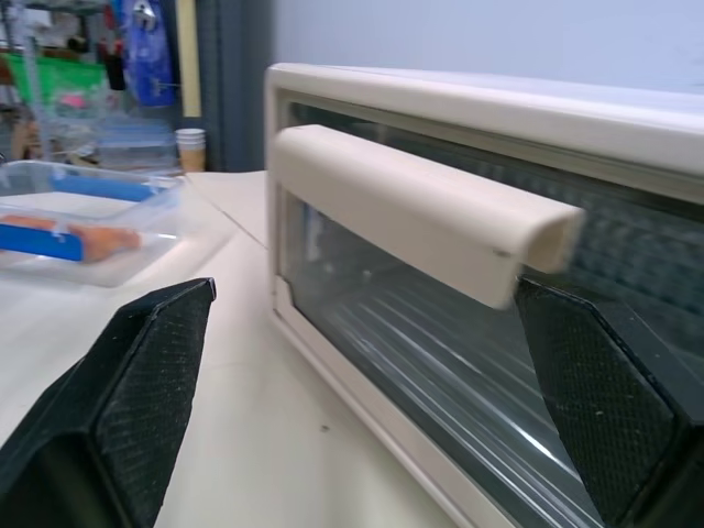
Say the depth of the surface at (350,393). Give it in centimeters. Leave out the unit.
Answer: 23.5
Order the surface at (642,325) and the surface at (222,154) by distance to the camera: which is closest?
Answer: surface at (642,325)
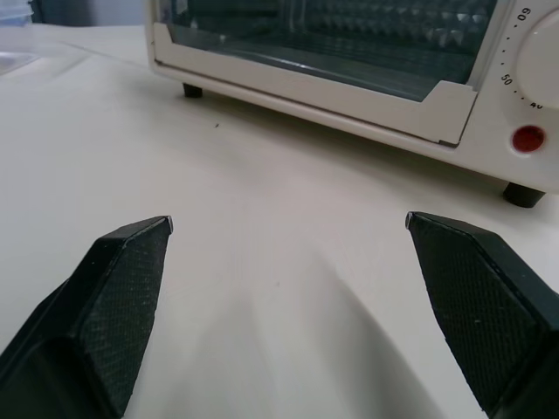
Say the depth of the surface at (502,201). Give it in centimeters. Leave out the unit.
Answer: 20.6
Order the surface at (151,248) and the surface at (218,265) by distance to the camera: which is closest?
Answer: surface at (151,248)
